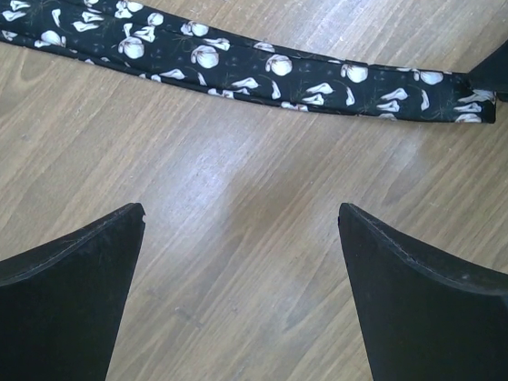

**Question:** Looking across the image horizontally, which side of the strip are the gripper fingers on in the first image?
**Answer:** Right.

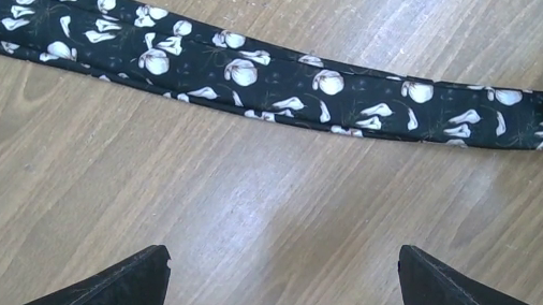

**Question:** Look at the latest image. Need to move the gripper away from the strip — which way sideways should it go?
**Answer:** Right.

